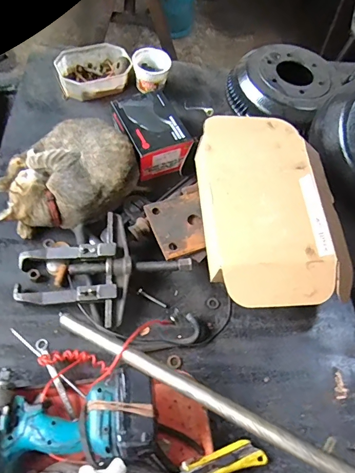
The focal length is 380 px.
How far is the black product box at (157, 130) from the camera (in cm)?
84.5
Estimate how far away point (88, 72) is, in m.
0.925
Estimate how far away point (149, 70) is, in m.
0.919
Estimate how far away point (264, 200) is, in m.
0.655
